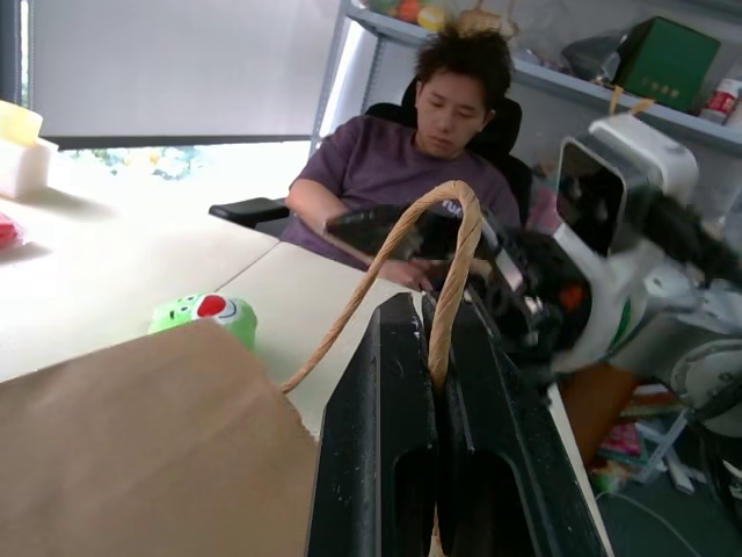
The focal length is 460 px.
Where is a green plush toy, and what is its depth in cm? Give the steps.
Position in the image: (230, 312)
Edge pixels: (157, 308), (256, 325)
Apparent size = √((256 - 157)² + (325 - 308)²) = 100 px
True size ≈ 8.2 cm
Depth = focal length × true size / apparent size = 460 × 8.2 / 100 = 37.7 cm
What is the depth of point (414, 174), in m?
0.998
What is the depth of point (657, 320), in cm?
23.7
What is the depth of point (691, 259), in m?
0.174
